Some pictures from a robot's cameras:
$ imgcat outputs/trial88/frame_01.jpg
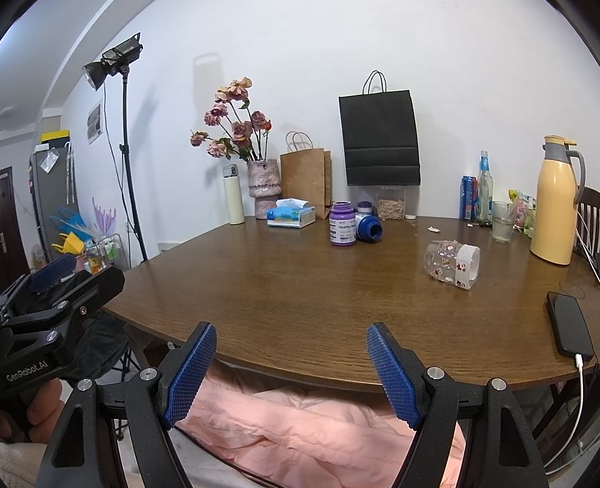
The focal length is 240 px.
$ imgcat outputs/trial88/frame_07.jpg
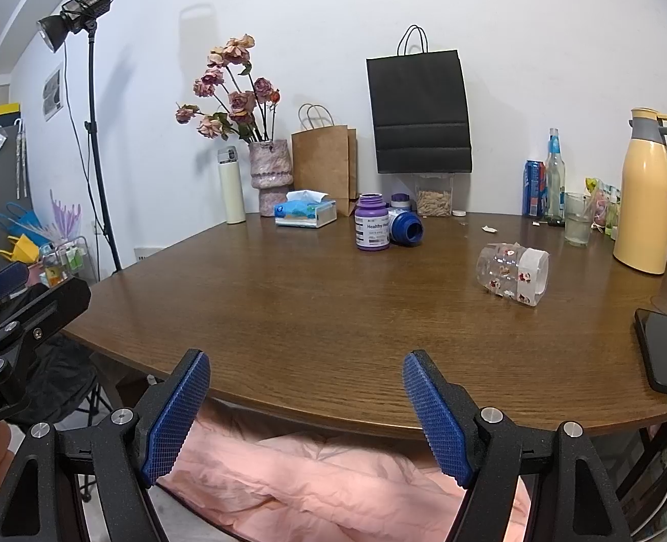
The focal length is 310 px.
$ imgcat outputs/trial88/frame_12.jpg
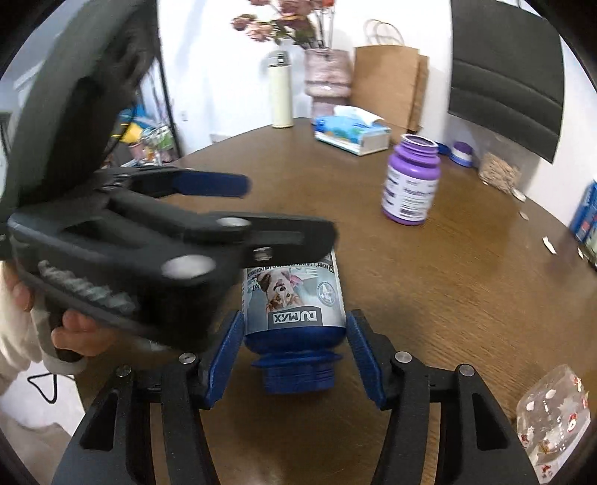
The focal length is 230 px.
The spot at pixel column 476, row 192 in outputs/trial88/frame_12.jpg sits 32.2 centimetres from the camera.
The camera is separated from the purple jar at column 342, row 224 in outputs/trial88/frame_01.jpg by 55.6 centimetres.
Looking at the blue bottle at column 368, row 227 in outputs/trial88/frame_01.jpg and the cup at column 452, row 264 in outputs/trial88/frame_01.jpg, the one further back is the blue bottle.
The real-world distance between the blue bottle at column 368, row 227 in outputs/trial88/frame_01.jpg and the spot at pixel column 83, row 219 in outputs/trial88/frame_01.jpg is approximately 275.5 centimetres.
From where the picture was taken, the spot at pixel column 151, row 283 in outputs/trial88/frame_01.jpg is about 44.8 centimetres away.
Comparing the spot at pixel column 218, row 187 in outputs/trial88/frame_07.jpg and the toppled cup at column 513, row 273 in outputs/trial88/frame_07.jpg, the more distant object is the spot at pixel column 218, row 187 in outputs/trial88/frame_07.jpg.
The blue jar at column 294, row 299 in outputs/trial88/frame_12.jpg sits 11.2 centimetres from the camera.
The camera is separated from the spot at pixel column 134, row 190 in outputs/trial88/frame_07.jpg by 123.4 centimetres.
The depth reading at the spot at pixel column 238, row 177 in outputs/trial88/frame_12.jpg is 16.6 centimetres.
